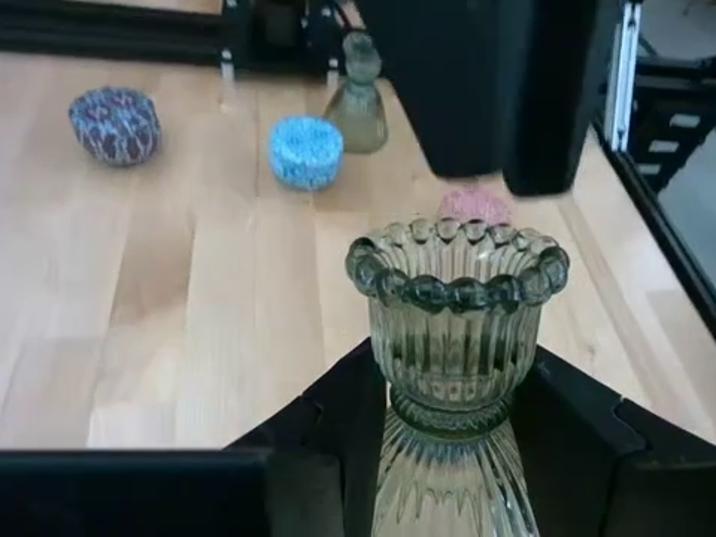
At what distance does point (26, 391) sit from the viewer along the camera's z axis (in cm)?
30.8

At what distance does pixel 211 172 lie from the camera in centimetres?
43.7

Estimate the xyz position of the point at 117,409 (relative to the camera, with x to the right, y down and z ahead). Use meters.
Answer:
(-0.147, 0.087, 0.308)

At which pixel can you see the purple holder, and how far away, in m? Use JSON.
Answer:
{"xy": [115, 123], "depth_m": 0.400}

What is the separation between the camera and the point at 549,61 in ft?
0.25

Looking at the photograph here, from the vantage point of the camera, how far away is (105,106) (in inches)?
16.06

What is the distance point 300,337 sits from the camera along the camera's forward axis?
13.80 inches

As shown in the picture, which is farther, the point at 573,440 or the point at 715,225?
the point at 715,225

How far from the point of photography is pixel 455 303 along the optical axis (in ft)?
0.25

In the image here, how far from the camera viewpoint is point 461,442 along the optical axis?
8.9cm

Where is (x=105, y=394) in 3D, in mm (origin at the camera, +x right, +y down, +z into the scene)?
(-156, 78, 312)

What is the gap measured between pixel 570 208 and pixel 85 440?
1.454ft

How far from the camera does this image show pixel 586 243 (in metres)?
0.44

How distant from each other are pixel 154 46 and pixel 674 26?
135.62 inches

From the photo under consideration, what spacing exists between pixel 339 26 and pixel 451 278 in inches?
20.19

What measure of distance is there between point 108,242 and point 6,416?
0.446 ft

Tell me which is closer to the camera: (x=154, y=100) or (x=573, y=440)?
(x=573, y=440)

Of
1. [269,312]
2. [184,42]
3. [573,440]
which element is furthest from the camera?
[184,42]
